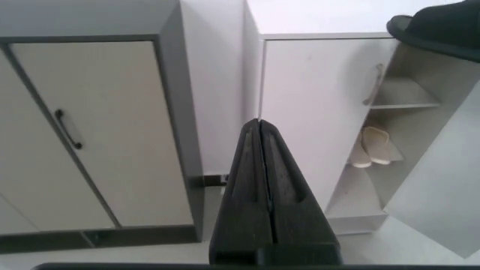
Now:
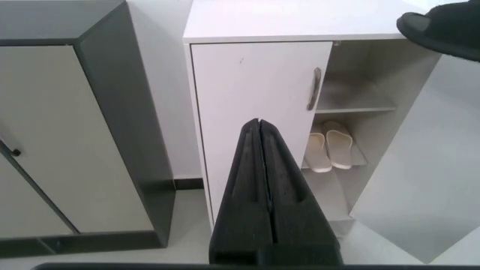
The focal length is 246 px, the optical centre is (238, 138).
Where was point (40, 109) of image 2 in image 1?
[109, 104]
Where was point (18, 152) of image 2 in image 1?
[80, 146]
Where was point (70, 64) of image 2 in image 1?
[146, 60]
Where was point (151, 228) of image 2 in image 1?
[191, 222]
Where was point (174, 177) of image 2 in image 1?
[204, 173]
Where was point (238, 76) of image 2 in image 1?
[304, 72]
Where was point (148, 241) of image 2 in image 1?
[184, 236]
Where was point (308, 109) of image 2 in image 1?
[364, 104]
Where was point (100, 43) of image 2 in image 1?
[168, 39]
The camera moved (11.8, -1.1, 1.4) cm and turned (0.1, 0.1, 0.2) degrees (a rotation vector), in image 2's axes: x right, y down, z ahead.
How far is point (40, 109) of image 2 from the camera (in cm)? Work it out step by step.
Same point in image 1: (109, 104)
Lens distortion: small
Corrected for the turn = (109, 104) rotated by (-0.1, -0.1, -0.2) degrees = (108, 105)
Disparity in x = 108 - 40 = 68 px
Pixels from centre = 108 - 238 = -130 px
Depth = (focal length * move right - pixels from centre * move ahead) / disparity = (246 * 11.8 - (-130) * 1.4) / 68 = (2902.8 - (-182)) / 68 = 3084.8 / 68 = 45.4 cm
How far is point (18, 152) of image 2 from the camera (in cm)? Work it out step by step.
Same point in image 1: (80, 146)
Lens distortion: small
Corrected for the turn = (80, 146) rotated by (-0.1, -0.1, -0.2) degrees = (79, 147)
Disparity in x = 79 - 18 = 61 px
Pixels from centre = 79 - 238 = -159 px
Depth = (focal length * move right - pixels from centre * move ahead) / disparity = (246 * 11.8 - (-159) * 1.4) / 61 = (2902.8 - (-222.6)) / 61 = 3125.4 / 61 = 51.2 cm
